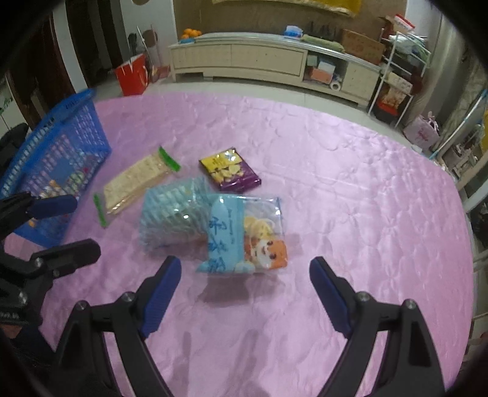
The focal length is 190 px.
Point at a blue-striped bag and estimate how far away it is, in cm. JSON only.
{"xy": [171, 210], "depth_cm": 16.6}
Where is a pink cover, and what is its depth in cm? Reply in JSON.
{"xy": [351, 213], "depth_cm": 20.3}
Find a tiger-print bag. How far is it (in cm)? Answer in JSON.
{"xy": [250, 235], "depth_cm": 15.5}
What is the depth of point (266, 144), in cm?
25.7
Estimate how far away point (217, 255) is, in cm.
14.4
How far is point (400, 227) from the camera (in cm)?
19.1
